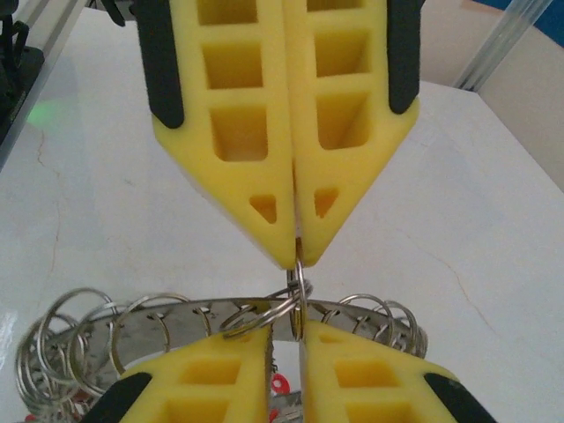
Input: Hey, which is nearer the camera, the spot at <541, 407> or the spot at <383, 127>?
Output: The spot at <383, 127>, it seems.
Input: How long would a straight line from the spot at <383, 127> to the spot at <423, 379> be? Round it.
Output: Looks like 5cm.
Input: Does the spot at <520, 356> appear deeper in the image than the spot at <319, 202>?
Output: yes
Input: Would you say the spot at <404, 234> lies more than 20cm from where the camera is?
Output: yes
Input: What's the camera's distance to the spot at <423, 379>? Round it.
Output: Maybe 6cm.
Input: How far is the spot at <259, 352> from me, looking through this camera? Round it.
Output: Roughly 7cm from the viewpoint.
